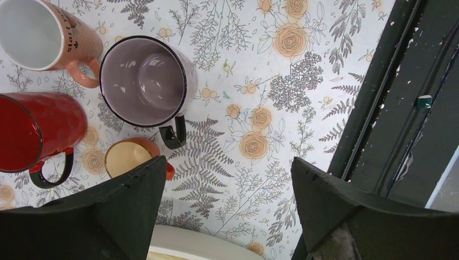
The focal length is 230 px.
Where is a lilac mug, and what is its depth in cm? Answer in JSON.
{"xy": [149, 76], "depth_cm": 31.2}
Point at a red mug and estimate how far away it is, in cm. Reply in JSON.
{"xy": [43, 124], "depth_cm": 25.2}
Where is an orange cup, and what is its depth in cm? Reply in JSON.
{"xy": [134, 150], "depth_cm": 28.1}
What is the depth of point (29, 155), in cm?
28.9
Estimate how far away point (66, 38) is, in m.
0.22
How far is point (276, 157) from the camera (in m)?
0.33
